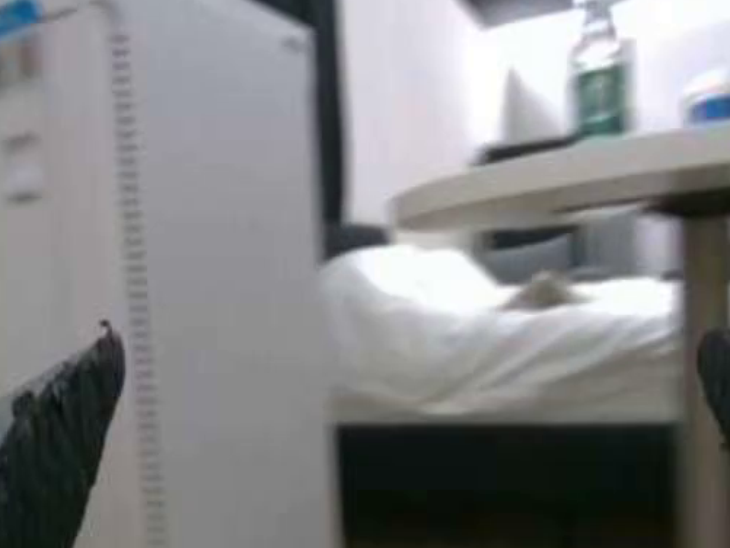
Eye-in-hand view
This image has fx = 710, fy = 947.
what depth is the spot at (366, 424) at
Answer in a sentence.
The distance between the lens and the spot at (366, 424) is 2089mm.
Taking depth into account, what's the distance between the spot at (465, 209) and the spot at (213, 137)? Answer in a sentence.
Measured point to point, the spot at (465, 209) and the spot at (213, 137) are 529mm apart.
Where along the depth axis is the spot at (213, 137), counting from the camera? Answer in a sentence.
The picture puts the spot at (213, 137) at a depth of 1094mm.
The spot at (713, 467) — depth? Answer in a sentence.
The distance from the camera to the spot at (713, 467) comes out to 812mm.
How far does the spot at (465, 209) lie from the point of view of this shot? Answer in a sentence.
Measured from the camera, the spot at (465, 209) is 693mm away.
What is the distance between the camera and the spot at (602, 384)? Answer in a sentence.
The spot at (602, 384) lies at roughly 1805mm from the camera.
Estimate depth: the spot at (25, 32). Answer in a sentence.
The picture puts the spot at (25, 32) at a depth of 986mm.
